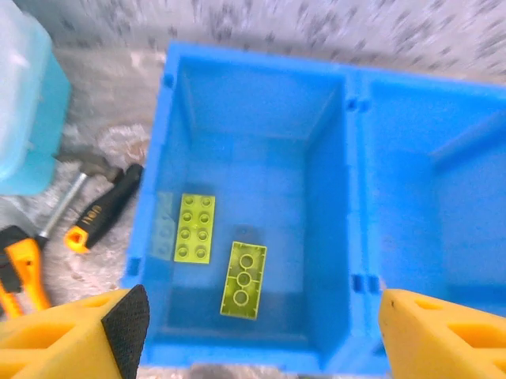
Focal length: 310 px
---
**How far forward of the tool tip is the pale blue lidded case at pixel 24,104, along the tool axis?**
18.2 cm from the fingertips.

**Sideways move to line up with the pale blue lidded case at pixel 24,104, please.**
Looks like 19.1 cm to the left.

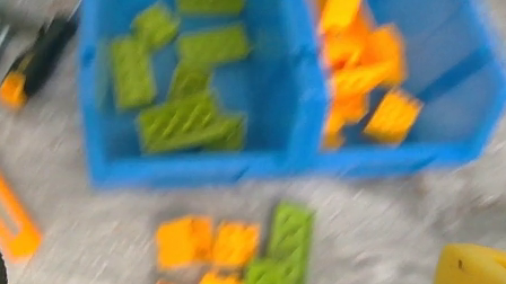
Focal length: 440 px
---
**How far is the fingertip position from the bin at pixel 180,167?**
About 22.4 cm.

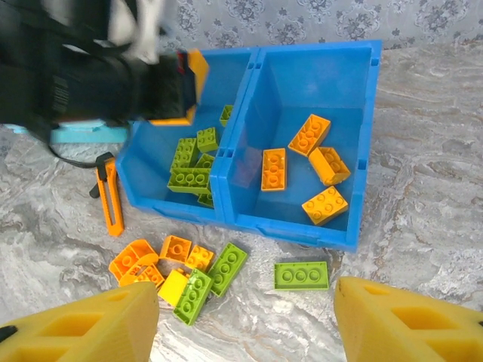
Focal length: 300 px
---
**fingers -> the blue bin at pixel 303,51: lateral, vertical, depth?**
Approximately 7.8 cm to the right, 6.2 cm up and 34.3 cm forward.

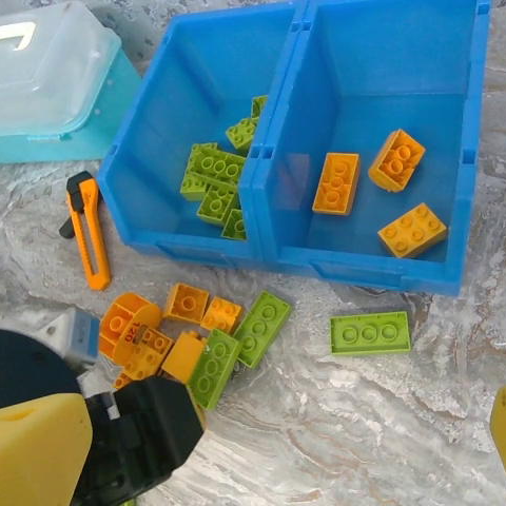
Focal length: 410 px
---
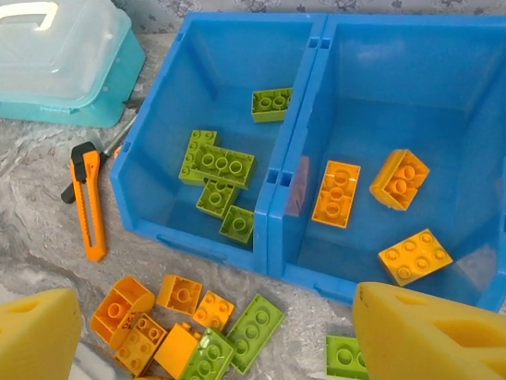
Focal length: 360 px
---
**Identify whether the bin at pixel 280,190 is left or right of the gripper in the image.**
I'd say right.

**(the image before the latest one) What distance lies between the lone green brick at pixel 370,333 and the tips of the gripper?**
roughly 25.5 cm

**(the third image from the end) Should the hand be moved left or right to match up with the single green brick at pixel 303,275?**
Right, that's it.

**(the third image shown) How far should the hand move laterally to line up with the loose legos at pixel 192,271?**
It's 6.4 cm to the left.

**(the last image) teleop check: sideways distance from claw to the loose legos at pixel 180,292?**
3.2 cm to the left.

